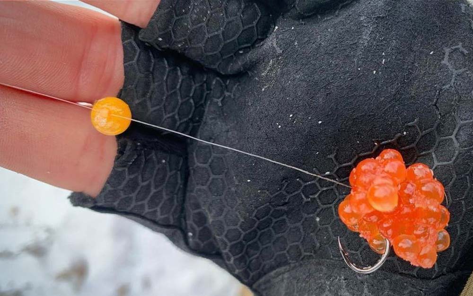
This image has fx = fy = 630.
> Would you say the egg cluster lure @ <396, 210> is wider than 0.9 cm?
Yes
